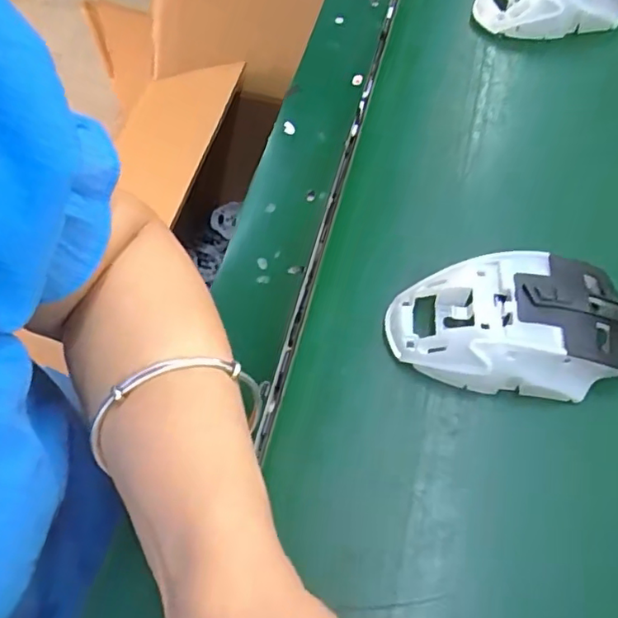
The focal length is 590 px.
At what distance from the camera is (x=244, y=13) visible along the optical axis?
85.7 cm

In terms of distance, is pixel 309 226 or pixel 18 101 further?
pixel 309 226

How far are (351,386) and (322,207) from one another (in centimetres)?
11.0

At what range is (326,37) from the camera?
41.2 cm

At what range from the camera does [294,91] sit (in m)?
0.392

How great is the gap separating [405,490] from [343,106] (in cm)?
24.4

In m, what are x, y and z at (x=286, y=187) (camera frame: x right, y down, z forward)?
(-0.014, -0.074, 0.353)

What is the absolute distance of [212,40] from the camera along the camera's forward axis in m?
0.936

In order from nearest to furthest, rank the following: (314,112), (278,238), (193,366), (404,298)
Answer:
(193,366) → (404,298) → (278,238) → (314,112)

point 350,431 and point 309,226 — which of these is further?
point 309,226

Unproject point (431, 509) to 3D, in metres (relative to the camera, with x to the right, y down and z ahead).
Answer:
(0.054, 0.089, 0.266)

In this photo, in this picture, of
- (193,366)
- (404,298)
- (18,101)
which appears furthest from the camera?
(404,298)

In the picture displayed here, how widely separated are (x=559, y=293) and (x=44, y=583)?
26.6 centimetres

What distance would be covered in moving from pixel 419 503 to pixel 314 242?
14.7 cm

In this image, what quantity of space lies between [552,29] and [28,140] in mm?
365

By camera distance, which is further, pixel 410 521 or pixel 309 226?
pixel 309 226

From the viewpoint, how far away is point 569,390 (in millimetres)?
278

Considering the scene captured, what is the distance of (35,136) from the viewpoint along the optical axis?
181 mm

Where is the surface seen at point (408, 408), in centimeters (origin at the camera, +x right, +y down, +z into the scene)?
(4.9, 4.8, 28.9)

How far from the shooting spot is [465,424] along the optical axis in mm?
282

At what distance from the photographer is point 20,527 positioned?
0.649ft

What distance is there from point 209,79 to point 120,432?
81.3 cm

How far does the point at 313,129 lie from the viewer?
0.374 metres
